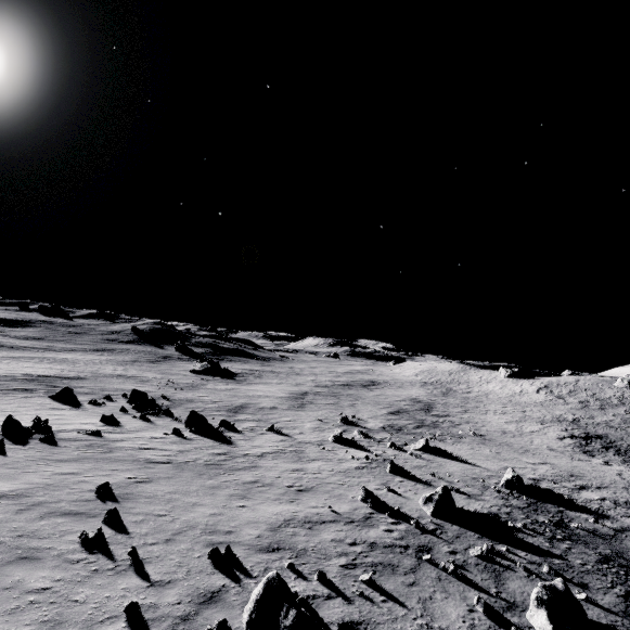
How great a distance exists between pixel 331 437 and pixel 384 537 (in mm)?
14368

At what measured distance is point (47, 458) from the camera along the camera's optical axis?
14.8 meters

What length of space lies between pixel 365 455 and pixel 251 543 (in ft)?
45.8

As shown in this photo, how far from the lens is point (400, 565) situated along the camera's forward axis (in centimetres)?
1082

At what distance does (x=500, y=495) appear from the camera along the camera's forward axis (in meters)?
19.3

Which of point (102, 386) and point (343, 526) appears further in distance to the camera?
point (102, 386)

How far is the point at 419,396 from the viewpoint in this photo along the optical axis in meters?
61.6

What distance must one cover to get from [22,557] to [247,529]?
5667mm

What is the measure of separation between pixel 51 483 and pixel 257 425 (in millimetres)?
18262

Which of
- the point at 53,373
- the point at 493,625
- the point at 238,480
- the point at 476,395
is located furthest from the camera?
the point at 476,395

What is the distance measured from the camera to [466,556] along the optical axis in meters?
12.3

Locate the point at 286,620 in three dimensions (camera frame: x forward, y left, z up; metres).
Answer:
(5.89, 0.46, -5.09)

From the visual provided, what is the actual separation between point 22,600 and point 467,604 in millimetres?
10237

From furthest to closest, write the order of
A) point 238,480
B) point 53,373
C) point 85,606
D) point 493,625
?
point 53,373, point 238,480, point 493,625, point 85,606

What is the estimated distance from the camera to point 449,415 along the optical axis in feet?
147

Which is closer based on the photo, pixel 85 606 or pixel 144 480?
pixel 85 606

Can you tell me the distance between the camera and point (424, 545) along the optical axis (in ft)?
41.0

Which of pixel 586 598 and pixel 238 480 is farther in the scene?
pixel 238 480

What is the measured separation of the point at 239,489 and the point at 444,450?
62.4ft

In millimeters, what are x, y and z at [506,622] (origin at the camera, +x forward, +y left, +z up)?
(8999, -4940, -7939)

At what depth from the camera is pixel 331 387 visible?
62495mm

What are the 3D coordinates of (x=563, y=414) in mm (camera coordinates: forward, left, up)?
(50842, -36722, -14903)

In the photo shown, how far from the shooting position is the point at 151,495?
12.5m
